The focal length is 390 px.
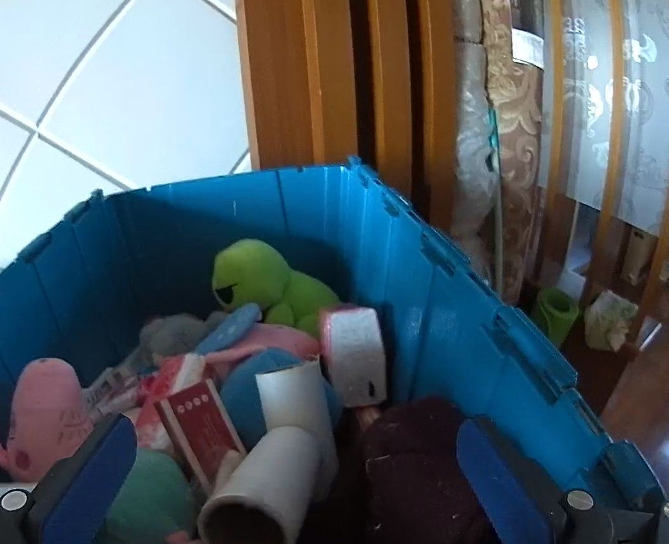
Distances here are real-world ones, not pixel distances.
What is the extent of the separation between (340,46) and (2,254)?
80.4cm

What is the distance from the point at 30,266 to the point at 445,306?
1.242ft

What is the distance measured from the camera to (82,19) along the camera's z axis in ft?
1.70

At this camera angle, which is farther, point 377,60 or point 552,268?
point 552,268

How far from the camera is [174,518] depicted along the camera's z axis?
0.20 metres

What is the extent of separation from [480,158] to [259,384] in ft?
2.82

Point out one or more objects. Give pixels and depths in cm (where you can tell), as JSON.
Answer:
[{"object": "crate", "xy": [463, 313], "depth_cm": 22.6}, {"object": "pig plush", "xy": [45, 415], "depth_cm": 19.7}, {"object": "cardboard tube", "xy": [261, 510]}, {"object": "frog plush", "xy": [267, 282], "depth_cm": 48.0}]

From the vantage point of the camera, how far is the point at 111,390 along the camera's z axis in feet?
1.17

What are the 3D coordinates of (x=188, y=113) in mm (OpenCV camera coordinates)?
(-289, -328, 710)

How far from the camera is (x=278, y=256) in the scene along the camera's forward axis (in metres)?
0.51

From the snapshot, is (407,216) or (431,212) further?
(431,212)

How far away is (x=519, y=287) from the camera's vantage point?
1.15m

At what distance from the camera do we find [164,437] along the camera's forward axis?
0.25 meters

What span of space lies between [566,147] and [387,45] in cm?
70.4

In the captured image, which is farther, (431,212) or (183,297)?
(431,212)

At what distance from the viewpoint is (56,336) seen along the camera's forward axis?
1.075 ft

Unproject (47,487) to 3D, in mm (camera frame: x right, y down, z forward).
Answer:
(-62, 46, 58)

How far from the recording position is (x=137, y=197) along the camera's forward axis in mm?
523
